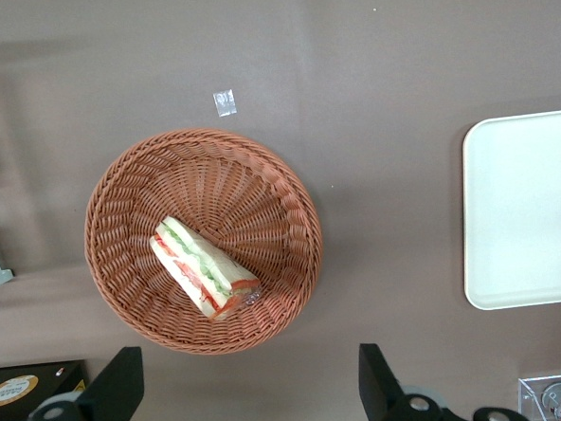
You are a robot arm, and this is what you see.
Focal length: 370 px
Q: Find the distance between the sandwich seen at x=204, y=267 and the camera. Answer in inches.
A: 16.3 in
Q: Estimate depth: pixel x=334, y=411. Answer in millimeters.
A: 569 mm
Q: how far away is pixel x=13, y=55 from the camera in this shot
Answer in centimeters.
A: 46.2 cm
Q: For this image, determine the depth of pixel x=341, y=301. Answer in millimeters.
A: 530 mm
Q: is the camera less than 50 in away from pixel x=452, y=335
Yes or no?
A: yes
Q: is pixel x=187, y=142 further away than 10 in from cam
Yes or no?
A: yes
